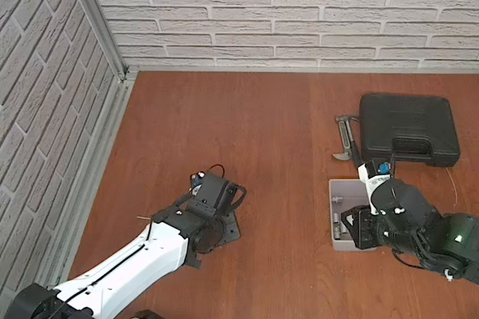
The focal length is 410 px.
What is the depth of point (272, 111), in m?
1.136
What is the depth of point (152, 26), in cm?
115.0
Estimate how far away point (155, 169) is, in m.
1.015
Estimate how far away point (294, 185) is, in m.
0.994
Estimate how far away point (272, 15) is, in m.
1.126
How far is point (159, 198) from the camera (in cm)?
96.7
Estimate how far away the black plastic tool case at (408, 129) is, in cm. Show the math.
Actual size ≈ 24.1 cm
Opposite edges: (359, 126), (457, 132)
Size in pixels = √((457 - 359)² + (132 - 126)²) = 98 px
Distance from the camera = focal length · actual size / size in pixels = 410 · 24.1 / 98 = 100.8 cm
